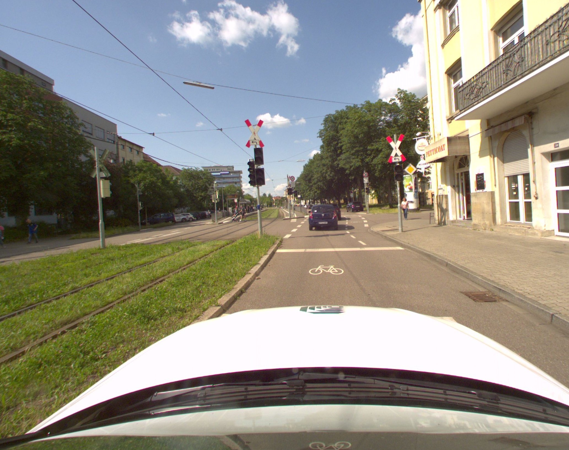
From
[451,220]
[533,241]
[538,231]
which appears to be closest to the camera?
[533,241]

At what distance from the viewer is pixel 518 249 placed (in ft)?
19.7

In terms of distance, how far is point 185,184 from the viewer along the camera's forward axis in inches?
2834

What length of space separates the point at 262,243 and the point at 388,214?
19.0m

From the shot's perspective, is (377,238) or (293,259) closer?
(293,259)

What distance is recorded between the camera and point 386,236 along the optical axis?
11.4m

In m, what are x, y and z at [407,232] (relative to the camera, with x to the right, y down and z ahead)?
(5.57, 0.32, 11.41)

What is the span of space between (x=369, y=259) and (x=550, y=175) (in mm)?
5984

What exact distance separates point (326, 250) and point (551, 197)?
6853mm

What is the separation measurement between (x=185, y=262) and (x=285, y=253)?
281 centimetres

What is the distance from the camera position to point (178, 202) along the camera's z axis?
177ft

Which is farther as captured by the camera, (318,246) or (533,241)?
(318,246)

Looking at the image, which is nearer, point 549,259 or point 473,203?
point 549,259

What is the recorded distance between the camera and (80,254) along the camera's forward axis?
11.4 meters

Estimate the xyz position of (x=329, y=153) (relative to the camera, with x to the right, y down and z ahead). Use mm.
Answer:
(7075, -10852, 40173)

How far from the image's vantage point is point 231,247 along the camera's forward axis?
931 centimetres

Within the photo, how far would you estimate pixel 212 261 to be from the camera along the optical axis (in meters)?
7.31

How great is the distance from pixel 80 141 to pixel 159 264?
82.3ft

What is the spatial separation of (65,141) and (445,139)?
100 ft

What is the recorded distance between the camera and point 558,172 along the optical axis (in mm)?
6803

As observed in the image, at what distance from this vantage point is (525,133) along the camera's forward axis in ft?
23.7

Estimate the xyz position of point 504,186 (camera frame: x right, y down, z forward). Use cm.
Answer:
(792, -133, 859)

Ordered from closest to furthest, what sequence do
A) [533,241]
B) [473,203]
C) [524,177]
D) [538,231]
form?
[533,241] → [538,231] → [524,177] → [473,203]
